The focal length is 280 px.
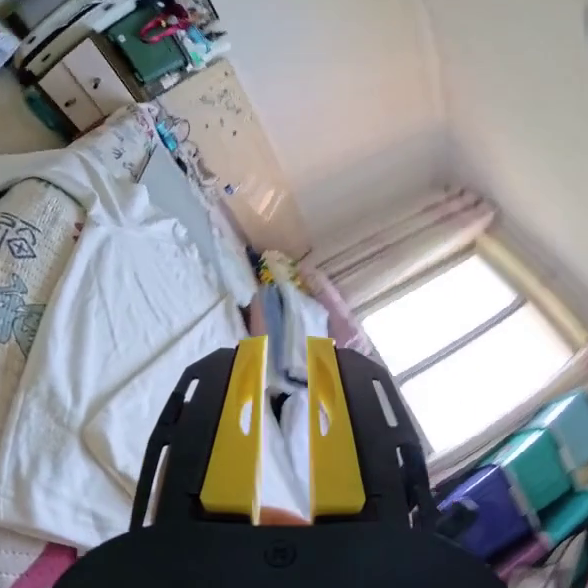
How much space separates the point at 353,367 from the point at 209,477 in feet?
0.20

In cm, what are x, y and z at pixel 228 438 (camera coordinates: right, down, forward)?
(-1.9, 4.0, 7.0)

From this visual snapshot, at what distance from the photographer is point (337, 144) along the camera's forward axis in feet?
7.07

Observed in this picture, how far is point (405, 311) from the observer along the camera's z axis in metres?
2.31

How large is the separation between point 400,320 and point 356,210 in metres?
1.15

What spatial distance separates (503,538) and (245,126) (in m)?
2.71

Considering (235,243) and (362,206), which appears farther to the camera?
(362,206)

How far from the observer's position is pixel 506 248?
216.8cm

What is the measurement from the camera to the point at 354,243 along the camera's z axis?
8.260 feet

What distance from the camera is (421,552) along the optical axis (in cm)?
3.7

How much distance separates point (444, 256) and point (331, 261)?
1.05 metres

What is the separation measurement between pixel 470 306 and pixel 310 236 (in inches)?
62.89

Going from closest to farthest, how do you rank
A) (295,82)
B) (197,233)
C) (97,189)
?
(97,189) < (197,233) < (295,82)

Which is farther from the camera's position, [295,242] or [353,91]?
[295,242]

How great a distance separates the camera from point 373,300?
239.7cm

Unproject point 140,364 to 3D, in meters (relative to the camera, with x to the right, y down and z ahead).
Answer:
(-0.161, 0.070, 0.259)

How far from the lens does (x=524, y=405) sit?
1.24 metres

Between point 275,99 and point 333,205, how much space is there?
3.606 ft

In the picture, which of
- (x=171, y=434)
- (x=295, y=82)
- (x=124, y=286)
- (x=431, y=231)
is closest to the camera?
(x=171, y=434)

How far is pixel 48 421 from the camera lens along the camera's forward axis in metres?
0.12

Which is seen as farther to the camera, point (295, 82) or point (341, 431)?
point (295, 82)

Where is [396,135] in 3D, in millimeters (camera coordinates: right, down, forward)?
(909, -1441, 2236)

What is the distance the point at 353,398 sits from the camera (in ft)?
0.28
